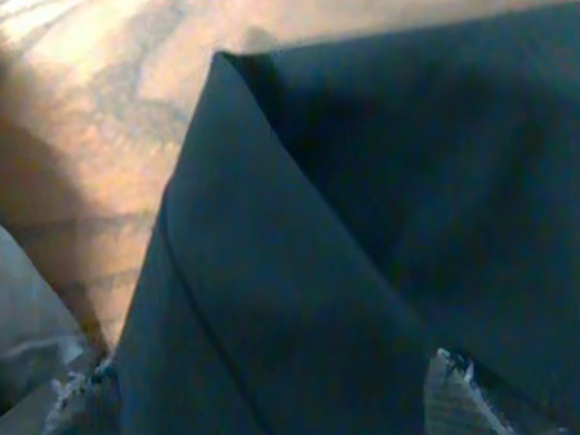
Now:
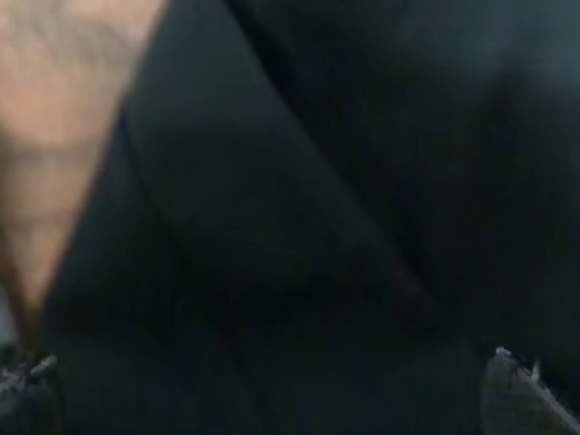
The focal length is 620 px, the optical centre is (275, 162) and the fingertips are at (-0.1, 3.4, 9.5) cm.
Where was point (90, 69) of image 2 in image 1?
[158, 146]
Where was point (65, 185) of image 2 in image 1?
[138, 246]
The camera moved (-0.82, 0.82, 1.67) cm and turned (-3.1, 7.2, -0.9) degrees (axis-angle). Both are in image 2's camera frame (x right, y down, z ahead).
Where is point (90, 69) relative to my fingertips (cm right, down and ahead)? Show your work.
In image 1: (158, 146)
Lens distortion: small
With the camera's turn undone = (158, 146) rotated by (3.1, -7.2, 0.9) degrees = (75, 109)
Shift in y = 109 − 69 = 40 px
Pixels from centre = 109 − 162 = -53 px
Depth = (focal length × move down − pixels from centre × move ahead) / shift = (620 × 0.82 − (-53) × 1.67) / 40 = (508.4 − (-88.51)) / 40 = 596.91 / 40 = 14.9 cm
Right of the camera = (x − centre x) × depth / focal length = (90 − 275) × 14.9 / 620 = -4.4 cm
Down from the camera = (y − centre y) × depth / focal length = (69 − 162) × 14.9 / 620 = -2.2 cm
Offset = (right, down, depth) − fingertips = (-4.4, -2.2, 14.9) − (-0.1, 3.4, 9.5) = (-4.3, -5.6, 5.4) cm
Between the fingers? no
